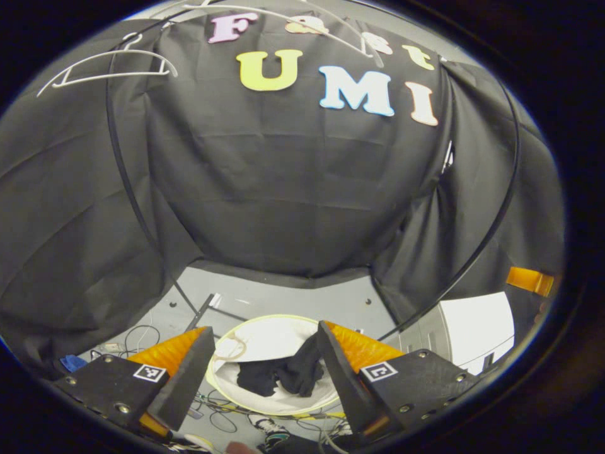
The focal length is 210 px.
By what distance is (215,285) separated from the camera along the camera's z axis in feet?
4.018

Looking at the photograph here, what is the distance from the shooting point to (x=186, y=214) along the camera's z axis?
111.9 cm

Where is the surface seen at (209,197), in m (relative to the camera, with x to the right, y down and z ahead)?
(-0.527, -0.196, 1.054)

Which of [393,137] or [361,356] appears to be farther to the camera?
[393,137]

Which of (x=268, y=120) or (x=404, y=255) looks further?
(x=404, y=255)

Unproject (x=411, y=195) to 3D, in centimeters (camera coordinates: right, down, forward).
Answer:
(66.2, -20.7, 106.5)

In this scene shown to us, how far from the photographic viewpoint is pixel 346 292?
126.9 centimetres

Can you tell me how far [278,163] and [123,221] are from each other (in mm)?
911

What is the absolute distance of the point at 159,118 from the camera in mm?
738

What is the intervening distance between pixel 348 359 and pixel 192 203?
1.217 metres

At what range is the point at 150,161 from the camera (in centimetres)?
88.7

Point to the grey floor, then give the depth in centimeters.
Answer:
[296,299], 120.7 centimeters

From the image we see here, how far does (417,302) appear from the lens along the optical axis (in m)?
1.047

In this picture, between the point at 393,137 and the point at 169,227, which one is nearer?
the point at 393,137

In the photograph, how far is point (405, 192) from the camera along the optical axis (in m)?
1.019

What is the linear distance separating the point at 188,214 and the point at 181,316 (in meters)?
0.784

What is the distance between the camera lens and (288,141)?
88.5 centimetres

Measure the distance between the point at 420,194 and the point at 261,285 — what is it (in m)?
1.218
